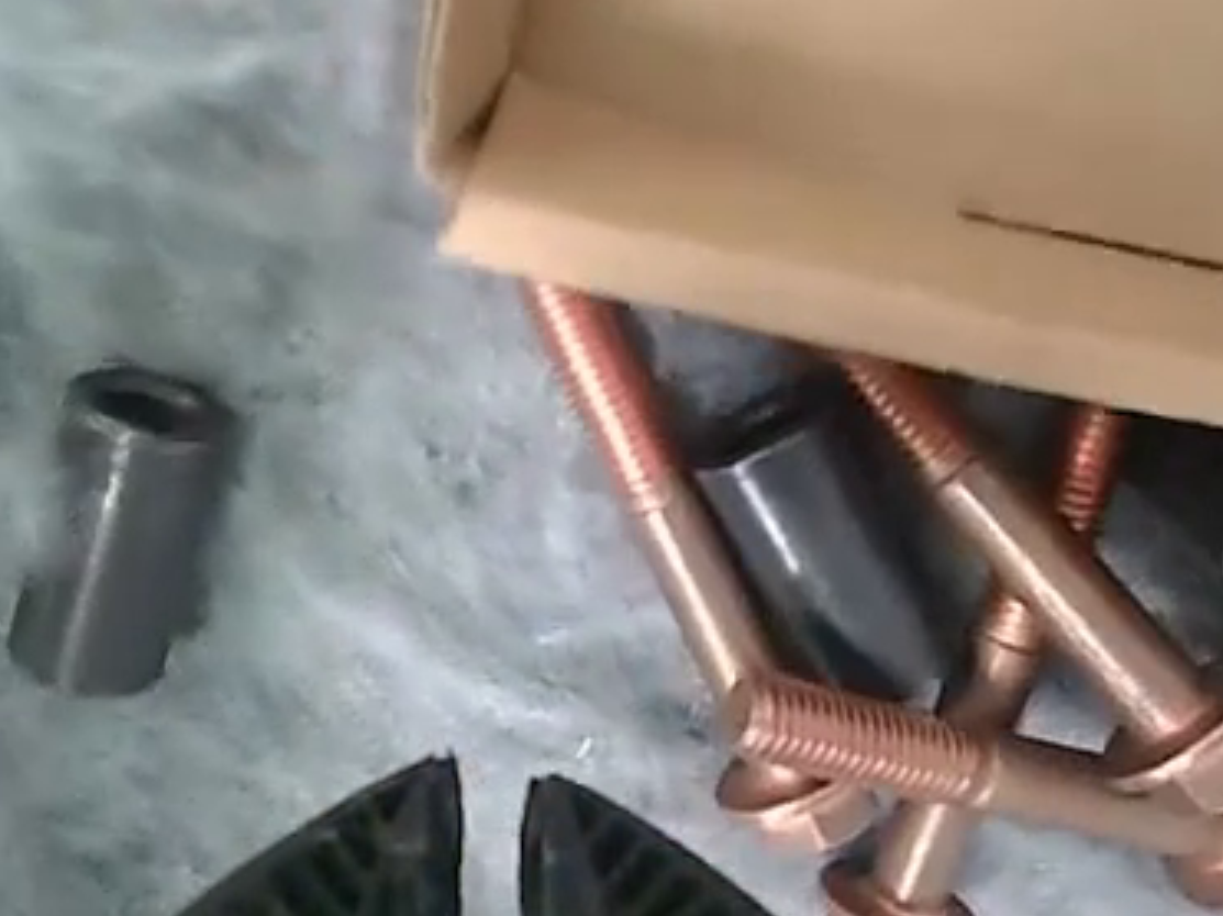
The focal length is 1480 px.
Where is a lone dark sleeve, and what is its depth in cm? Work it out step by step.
Pixel: (113, 522)
Opposite edges: (87, 697), (164, 374)
Apparent size = sqrt((164 - 87)^2 + (697 - 374)^2) = 332 px
Physical size ≈ 4.0 cm
Depth = focal length * physical size / apparent size = 1480 * 4.0 / 332 = 17.8 cm
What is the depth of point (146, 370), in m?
0.179
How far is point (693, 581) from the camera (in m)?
0.172
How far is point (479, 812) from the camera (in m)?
0.194
